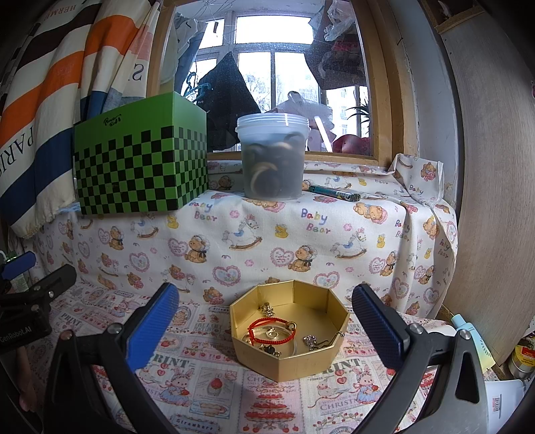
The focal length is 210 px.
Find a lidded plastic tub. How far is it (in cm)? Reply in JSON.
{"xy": [273, 157], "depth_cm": 22.9}
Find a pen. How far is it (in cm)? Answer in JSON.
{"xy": [333, 193], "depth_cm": 26.2}
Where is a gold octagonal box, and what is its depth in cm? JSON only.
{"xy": [294, 359], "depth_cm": 14.1}
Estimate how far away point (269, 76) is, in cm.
130.6
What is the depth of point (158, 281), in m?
0.26
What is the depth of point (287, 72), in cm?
126.9
